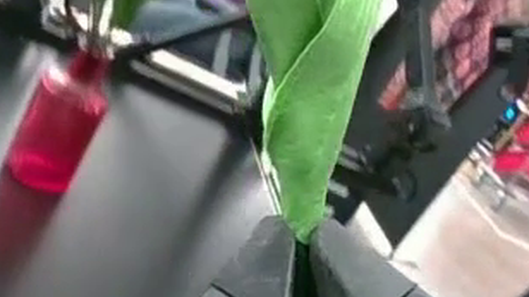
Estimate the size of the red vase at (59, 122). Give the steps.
Physical size ≈ 12.3 cm
Edges: (28, 186), (93, 55)
Size in pixels = sqrt((93 - 28)^2 + (186 - 55)^2) = 146 px
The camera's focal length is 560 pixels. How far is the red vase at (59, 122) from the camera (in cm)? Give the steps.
Distance = focal length * physical size / size in pixels = 560 * 12.3 / 146 = 47.2 cm
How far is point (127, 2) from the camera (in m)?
0.404
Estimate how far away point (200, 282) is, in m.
0.480
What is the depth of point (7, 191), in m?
0.447
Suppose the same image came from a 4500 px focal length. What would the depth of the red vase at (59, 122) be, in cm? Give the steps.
Distance = focal length * physical size / size in pixels = 4500 * 12.3 / 146 = 379.1 cm
